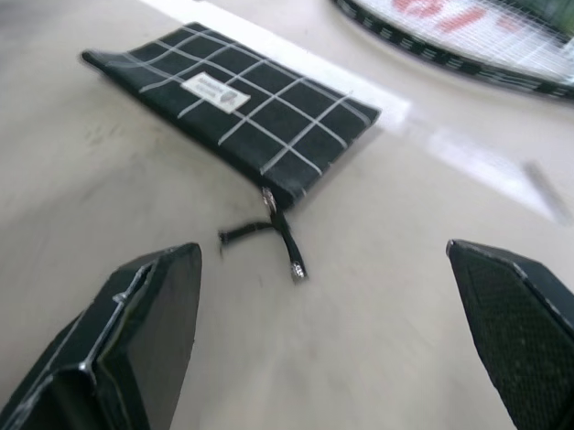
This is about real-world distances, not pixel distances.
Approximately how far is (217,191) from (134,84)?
0.357 ft

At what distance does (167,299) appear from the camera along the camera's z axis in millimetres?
73

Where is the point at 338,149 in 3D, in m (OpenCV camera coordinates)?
(0.032, -0.041, 0.229)

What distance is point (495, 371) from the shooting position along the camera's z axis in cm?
7.8

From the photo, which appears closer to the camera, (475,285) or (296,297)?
(475,285)

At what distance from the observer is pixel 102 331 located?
5.9cm

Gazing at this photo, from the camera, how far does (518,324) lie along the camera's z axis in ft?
0.230

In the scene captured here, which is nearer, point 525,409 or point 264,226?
point 525,409

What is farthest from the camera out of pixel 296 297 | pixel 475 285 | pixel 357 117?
pixel 357 117

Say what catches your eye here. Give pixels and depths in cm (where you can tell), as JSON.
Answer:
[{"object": "tennis racket", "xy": [471, 37]}, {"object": "small white label", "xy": [218, 90], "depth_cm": 25.3}, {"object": "black pull cord", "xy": [279, 222]}, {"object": "pale table", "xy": [104, 205]}, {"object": "grid pouch", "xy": [235, 102], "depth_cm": 24.6}]

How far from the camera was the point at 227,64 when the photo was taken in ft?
0.898

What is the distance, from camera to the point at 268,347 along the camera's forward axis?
163mm

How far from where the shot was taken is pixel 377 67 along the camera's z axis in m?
0.330

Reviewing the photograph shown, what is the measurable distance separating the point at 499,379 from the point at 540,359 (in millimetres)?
16

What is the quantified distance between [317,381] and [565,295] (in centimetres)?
11.5

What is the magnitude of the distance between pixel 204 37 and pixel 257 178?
0.164m

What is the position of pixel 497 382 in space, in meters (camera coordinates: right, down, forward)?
(0.045, 0.036, 0.078)

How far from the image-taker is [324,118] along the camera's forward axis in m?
0.246
